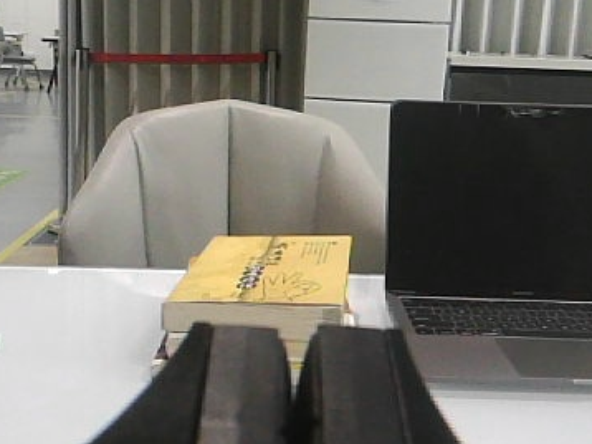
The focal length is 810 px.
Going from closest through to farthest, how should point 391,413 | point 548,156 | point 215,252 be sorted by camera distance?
1. point 391,413
2. point 215,252
3. point 548,156

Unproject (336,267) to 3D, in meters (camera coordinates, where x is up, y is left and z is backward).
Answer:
(-0.041, -0.037, -0.731)

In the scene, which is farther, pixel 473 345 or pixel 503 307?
pixel 503 307

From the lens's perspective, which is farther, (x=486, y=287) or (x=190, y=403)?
(x=486, y=287)

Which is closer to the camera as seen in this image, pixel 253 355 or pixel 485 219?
pixel 253 355

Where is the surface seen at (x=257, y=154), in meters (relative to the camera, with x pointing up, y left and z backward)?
(0.102, 0.059, -1.235)

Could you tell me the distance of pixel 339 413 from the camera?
0.303ft

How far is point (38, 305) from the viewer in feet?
2.668

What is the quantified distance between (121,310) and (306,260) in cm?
19.9

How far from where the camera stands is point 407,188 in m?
0.847

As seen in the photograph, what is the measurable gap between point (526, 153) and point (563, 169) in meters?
0.043

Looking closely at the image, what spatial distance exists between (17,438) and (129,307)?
0.260m

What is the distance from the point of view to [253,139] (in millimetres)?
1237

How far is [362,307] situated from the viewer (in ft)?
2.754

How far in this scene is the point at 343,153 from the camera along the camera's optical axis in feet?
3.960

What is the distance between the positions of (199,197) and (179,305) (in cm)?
57.5

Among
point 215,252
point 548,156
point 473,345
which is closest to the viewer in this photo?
point 473,345

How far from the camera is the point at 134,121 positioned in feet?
3.956

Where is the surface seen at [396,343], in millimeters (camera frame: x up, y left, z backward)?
(-17, -14, -111)

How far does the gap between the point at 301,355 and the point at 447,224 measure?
28.0 centimetres

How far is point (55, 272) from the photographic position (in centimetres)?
91.9

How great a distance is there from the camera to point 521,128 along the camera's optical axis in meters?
0.844

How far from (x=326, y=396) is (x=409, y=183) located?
2.500ft
